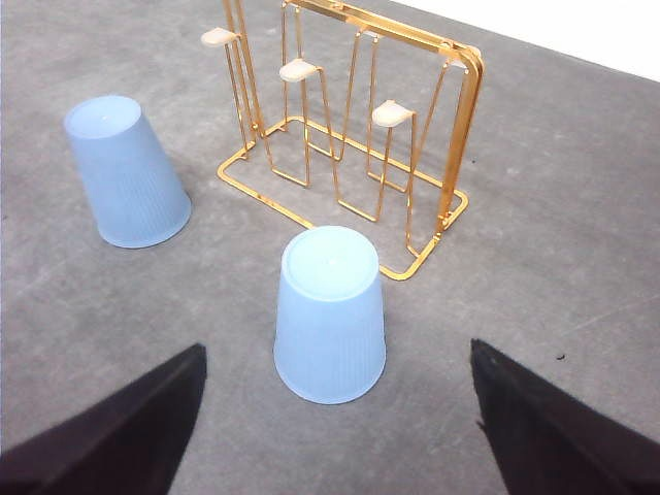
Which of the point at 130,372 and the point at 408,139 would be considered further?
the point at 408,139

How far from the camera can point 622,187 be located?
468 mm

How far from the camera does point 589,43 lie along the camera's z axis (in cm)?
61.9

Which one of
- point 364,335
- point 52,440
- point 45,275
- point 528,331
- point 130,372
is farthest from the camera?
point 45,275

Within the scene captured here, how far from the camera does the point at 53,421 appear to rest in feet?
1.032

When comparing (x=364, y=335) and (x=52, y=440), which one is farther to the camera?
(x=364, y=335)

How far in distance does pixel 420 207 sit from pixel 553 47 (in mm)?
383

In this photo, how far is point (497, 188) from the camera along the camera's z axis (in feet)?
1.533

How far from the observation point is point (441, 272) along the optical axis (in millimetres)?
397

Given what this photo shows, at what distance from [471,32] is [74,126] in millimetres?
558

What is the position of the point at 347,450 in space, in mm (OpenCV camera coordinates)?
(5, 133, 304)

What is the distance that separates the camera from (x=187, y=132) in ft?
1.719

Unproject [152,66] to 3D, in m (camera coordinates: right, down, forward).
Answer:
(-0.244, -0.235, 0.614)

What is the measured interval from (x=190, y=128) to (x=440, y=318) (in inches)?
13.82

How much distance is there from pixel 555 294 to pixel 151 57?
0.574 metres

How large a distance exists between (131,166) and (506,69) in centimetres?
48.5

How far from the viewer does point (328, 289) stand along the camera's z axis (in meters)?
0.256

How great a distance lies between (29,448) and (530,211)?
44.2 centimetres

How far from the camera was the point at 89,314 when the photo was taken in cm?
37.0

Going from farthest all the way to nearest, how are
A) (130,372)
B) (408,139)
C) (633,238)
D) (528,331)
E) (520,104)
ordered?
(520,104) > (408,139) > (633,238) > (528,331) > (130,372)

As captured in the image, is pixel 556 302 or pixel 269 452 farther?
pixel 556 302

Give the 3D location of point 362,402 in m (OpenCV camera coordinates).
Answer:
(0.016, 0.109, 0.325)

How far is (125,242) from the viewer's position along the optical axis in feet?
1.347
